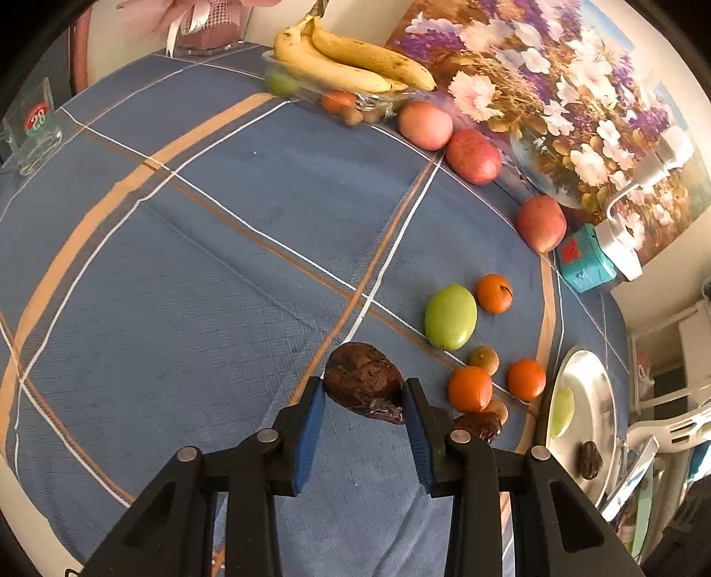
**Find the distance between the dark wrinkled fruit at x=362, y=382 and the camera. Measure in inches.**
4.4 inches

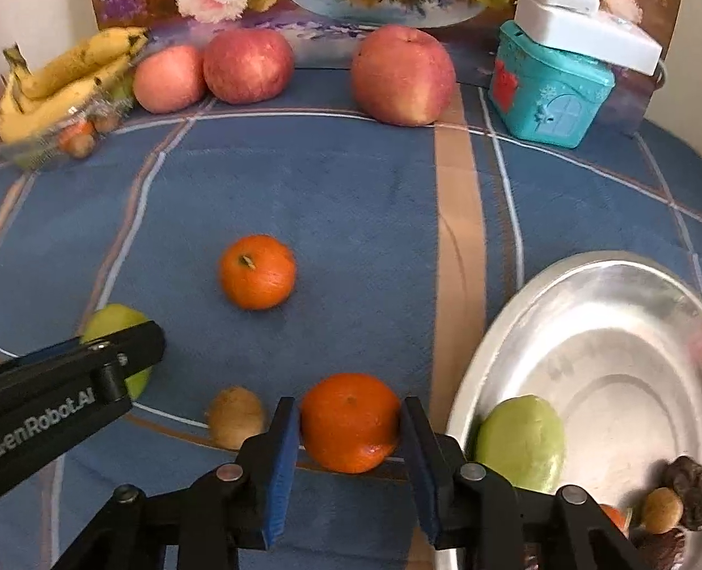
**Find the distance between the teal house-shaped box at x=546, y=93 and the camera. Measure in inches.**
7.6 inches

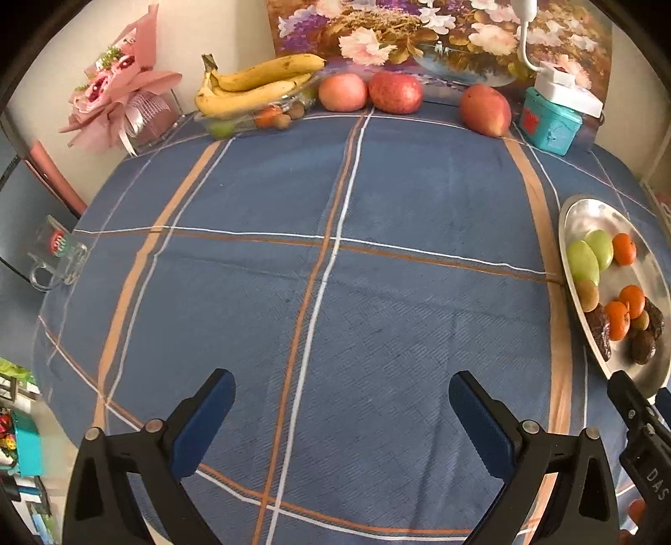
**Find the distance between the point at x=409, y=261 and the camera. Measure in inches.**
7.8 inches

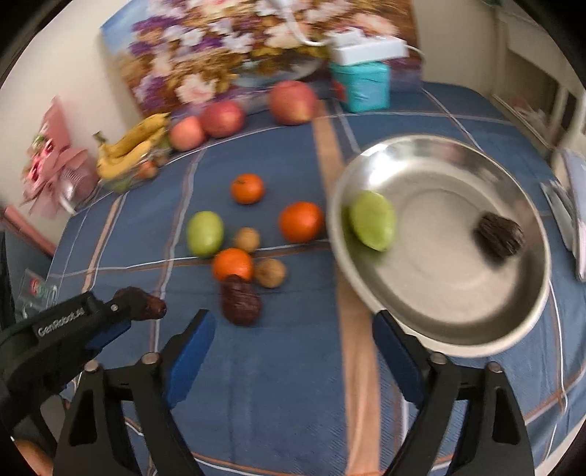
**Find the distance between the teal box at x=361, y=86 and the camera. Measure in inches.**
10.2 inches

